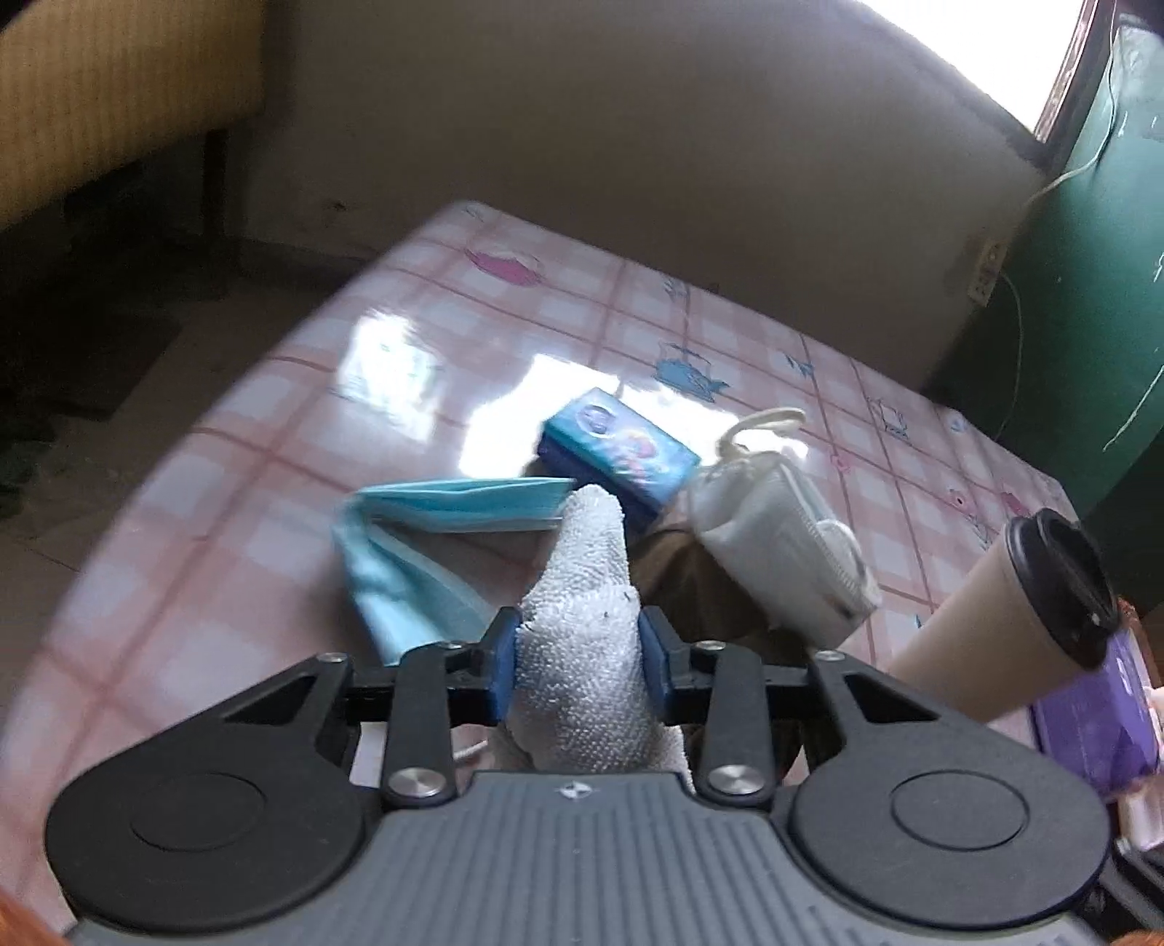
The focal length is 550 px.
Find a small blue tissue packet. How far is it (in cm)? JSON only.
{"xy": [596, 442], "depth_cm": 24.8}
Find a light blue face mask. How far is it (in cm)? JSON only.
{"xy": [414, 602], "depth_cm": 18.2}
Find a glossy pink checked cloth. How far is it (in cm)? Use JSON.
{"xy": [212, 586], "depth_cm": 16.5}
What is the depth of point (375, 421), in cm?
24.3
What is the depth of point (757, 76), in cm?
68.4
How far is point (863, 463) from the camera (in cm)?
36.8
